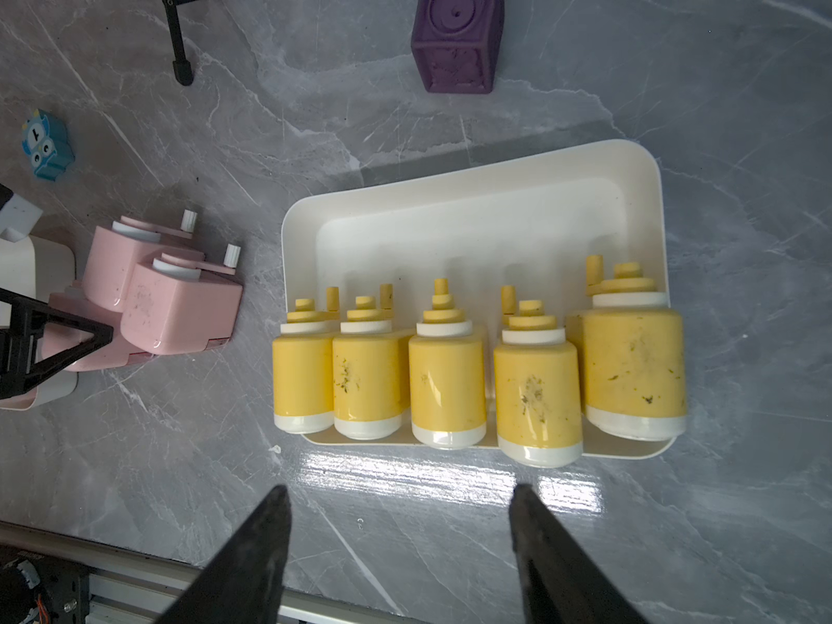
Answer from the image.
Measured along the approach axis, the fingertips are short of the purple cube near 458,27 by 9.0 inches.
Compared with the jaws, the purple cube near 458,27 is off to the right.
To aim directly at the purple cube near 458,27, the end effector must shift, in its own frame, up.
